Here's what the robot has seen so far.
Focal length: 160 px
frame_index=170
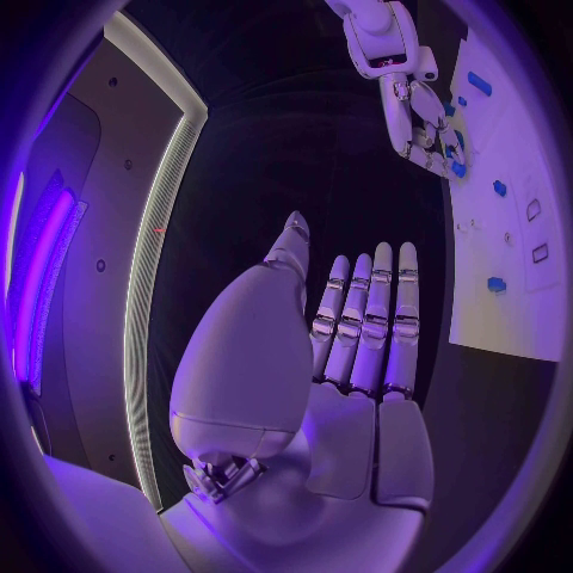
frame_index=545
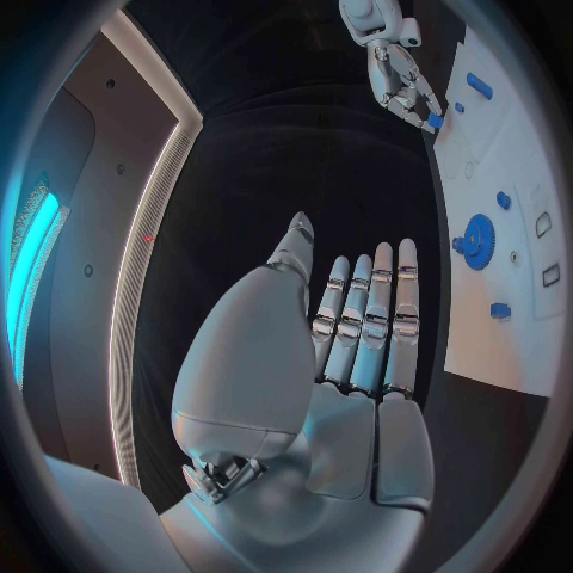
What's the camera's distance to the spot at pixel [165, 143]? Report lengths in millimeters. 918 mm.
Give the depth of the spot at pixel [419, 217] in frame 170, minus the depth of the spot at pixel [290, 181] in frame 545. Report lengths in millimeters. -221 mm.
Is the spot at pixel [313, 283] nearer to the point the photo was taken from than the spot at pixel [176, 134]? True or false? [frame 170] True.
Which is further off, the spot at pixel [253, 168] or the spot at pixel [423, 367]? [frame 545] The spot at pixel [253, 168].
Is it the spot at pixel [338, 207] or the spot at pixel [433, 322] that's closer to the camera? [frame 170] The spot at pixel [433, 322].
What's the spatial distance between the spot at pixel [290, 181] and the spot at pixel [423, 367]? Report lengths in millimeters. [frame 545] 822 mm.
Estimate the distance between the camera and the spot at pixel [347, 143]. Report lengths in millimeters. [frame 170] 653 mm.
